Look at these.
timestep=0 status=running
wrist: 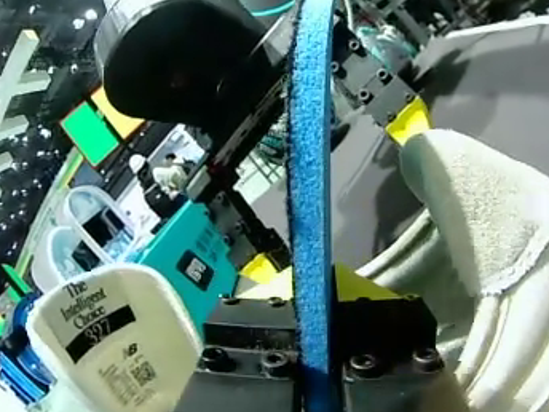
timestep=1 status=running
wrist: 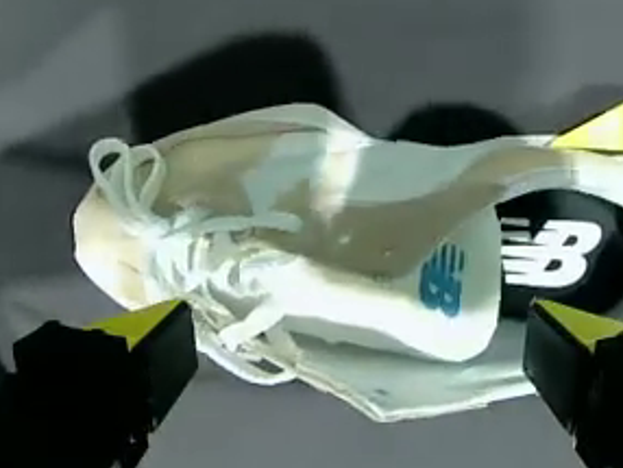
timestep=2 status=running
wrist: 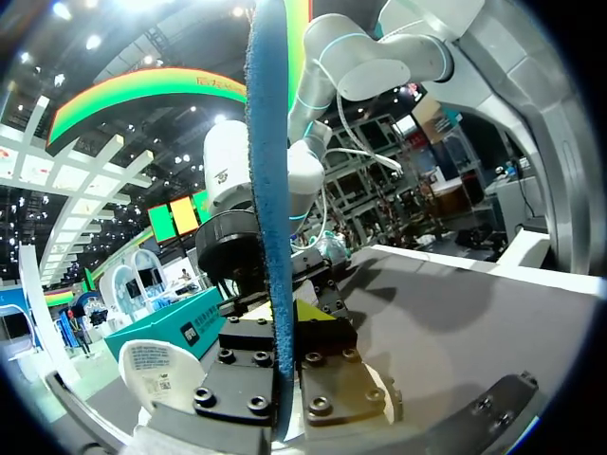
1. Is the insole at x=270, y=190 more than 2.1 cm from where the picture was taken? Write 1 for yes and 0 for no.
1
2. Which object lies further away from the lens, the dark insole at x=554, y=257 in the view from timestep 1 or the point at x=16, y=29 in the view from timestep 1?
point at x=16, y=29 in the view from timestep 1
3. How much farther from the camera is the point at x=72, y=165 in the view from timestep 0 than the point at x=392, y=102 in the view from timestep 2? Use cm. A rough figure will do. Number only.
184
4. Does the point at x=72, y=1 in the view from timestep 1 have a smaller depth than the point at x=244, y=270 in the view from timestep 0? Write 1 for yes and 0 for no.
0
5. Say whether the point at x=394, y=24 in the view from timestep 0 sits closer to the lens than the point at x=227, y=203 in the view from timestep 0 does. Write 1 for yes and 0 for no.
0
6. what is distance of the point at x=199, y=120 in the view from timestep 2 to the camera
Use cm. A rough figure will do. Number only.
458
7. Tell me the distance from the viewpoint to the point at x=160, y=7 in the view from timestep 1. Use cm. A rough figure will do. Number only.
23
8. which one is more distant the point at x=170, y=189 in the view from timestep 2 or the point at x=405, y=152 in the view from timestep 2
point at x=170, y=189 in the view from timestep 2
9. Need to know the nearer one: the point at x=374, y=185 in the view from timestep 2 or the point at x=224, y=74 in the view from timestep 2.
point at x=374, y=185 in the view from timestep 2
